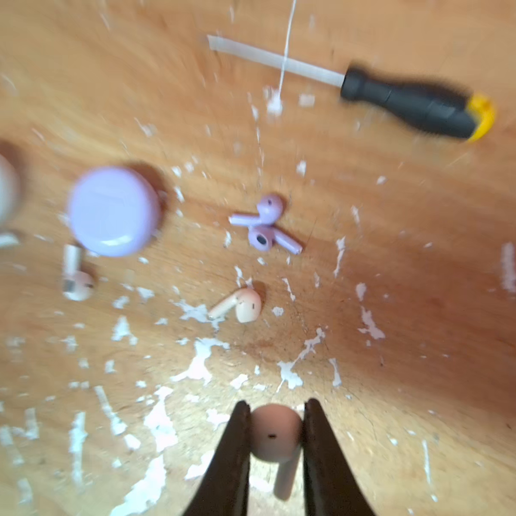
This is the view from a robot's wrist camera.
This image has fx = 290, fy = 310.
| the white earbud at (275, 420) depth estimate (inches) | 3 |
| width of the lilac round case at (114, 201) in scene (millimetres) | 50 |
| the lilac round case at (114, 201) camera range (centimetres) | 16 |
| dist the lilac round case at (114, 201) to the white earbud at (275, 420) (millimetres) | 139 |
